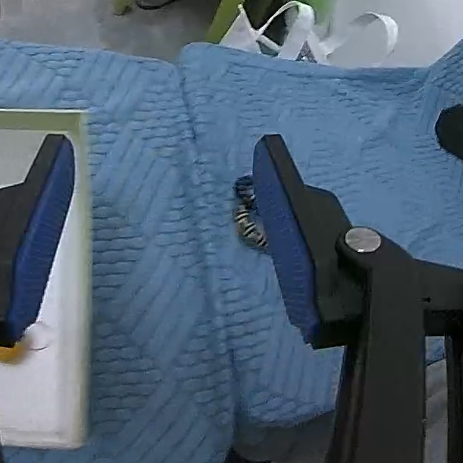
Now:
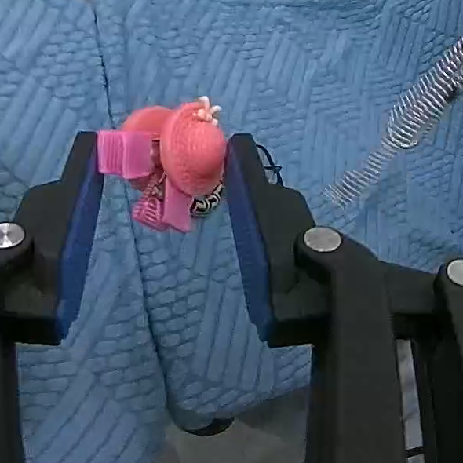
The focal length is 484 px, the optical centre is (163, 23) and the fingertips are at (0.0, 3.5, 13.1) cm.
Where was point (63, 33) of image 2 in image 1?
[156, 92]
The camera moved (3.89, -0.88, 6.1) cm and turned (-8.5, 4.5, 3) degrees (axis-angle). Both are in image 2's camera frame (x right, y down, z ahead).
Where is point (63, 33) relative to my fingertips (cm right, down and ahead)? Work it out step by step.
Match in image 1: (156, 92)
Lens distortion: small
With the camera's turn undone = (156, 92) rotated by (8.5, -4.5, -3) degrees = (120, 21)
Disparity in x = 120 - 63 = 57 px
Pixels from centre = 120 - 163 = -43 px
Depth = (focal length · move right - pixels from centre · move ahead) / disparity = (484 · 3.89 - (-43) · 6.1) / 57 = (1882.76 - (-262.3)) / 57 = 2145.06 / 57 = 37.6 cm
Right of the camera = (x - centre x) · depth / focal length = (63 - 163) · 37.6 / 484 = -7.8 cm
Down from the camera = (y - centre y) · depth / focal length = (33 - 23) · 37.6 / 484 = 0.8 cm
Offset = (right, down, depth) - fingertips = (-7.8, 0.8, 37.6) - (0.0, 3.5, 13.1) = (-7.8, -2.7, 24.5) cm
Between the fingers? no
